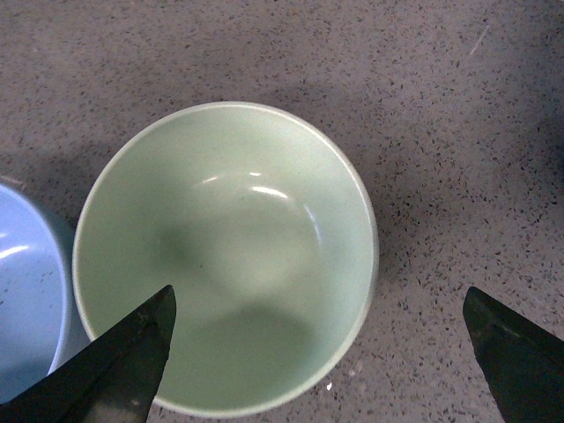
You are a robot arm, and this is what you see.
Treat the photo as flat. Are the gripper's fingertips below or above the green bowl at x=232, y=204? Below.
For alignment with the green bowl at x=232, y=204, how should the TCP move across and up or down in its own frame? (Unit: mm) 36 mm to the left; 24 mm down.
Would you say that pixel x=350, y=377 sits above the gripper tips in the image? No.
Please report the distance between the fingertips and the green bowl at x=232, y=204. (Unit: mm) Approximately 107 mm.
